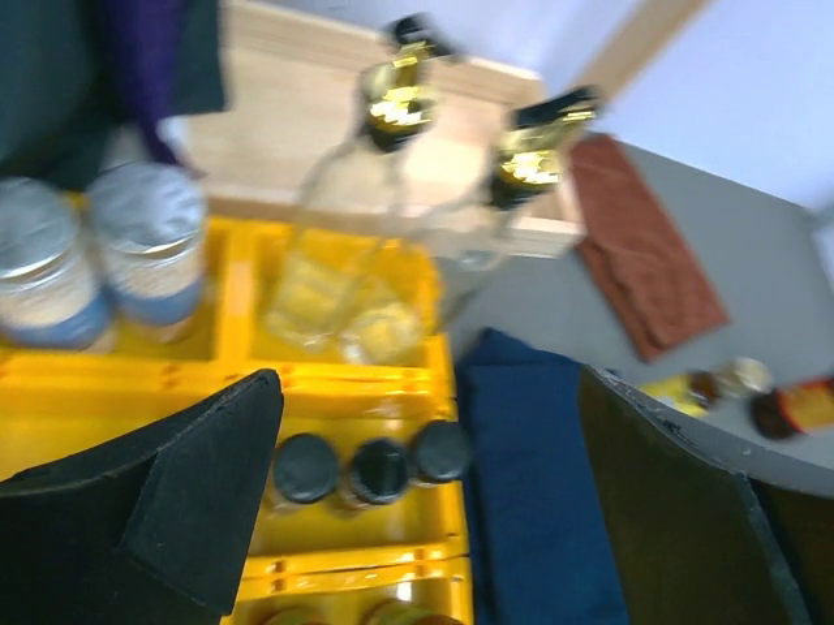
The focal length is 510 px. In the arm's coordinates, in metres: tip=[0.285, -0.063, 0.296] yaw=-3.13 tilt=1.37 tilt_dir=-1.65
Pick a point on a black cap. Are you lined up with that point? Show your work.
Black cap: pixel (305, 468)
Spot straight below the gripper: (314, 475)
Offset right in the picture ≈ -0.005 m
Offset up in the picture ≈ 0.004 m
Picture right, in the arm's axes = (cos(yaw), sin(yaw)) = (cos(-3.13), sin(-3.13)) = (-1.000, -0.012)
Picture up, in the arm's axes = (-sin(yaw), cos(yaw)) = (0.012, -1.000)
Move = offset right * picture right + offset up * picture up = -0.005 * (-1.000, -0.012) + 0.004 * (0.012, -1.000) = (0.005, -0.004) m
Goal = tip + move = (0.285, -0.063) + (0.005, -0.004) = (0.290, -0.067) m
Length of the move = sqrt(0.005^2 + (-0.004)^2) = 0.006 m
Lined up (within 0.02 m)? 0.006 < 0.02, so yes
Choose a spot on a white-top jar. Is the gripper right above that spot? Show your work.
White-top jar: pixel (146, 205)
Spot straight below the gripper: (314, 475)
Offset right in the picture ≈ -0.113 m
Offset up in the picture ≈ 0.126 m
Picture right, in the arm's axes = (cos(yaw), sin(yaw)) = (cos(-3.13), sin(-3.13)) = (-1.000, -0.012)
Picture up, in the arm's axes = (-sin(yaw), cos(yaw)) = (0.012, -1.000)
Move = offset right * picture right + offset up * picture up = -0.113 * (-1.000, -0.012) + 0.126 * (0.012, -1.000) = (0.115, -0.125) m
Goal = tip + move = (0.285, -0.063) + (0.115, -0.125) = (0.400, -0.188) m
Length of the move = sqrt(0.115^2 + (-0.125)^2) = 0.170 m
Lined up (within 0.02 m)? 0.170 >= 0.02, so no
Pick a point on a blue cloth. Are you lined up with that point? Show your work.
Blue cloth: pixel (542, 560)
Spot straight below the gripper: (314, 475)
Offset right in the picture ≈ 0.196 m
Offset up in the picture ≈ -0.041 m
Picture right, in the arm's axes = (cos(yaw), sin(yaw)) = (cos(-3.13), sin(-3.13)) = (-1.000, -0.012)
Picture up, in the arm's axes = (-sin(yaw), cos(yaw)) = (0.012, -1.000)
Move = offset right * picture right + offset up * picture up = 0.196 * (-1.000, -0.012) + (-0.041) * (0.012, -1.000) = (-0.196, 0.039) m
Goal = tip + move = (0.285, -0.063) + (-0.196, 0.039) = (0.089, -0.024) m
Length of the move = sqrt((-0.196)^2 + 0.039^2) = 0.200 m
Lined up (within 0.02 m)? 0.200 >= 0.02, so no
